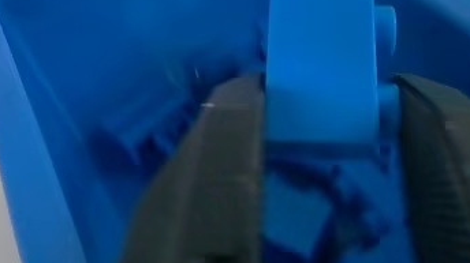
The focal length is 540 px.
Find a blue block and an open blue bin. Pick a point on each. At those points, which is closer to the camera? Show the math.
Blue block: at (320, 76), depth ~ 9.4 cm
Open blue bin: at (7, 71), depth ~ 14.5 cm
Compare the depths: 9.4 < 14.5
Closer to the camera: blue block
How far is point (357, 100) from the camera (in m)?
0.092
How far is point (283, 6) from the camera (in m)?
0.100
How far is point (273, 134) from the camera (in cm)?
9.1
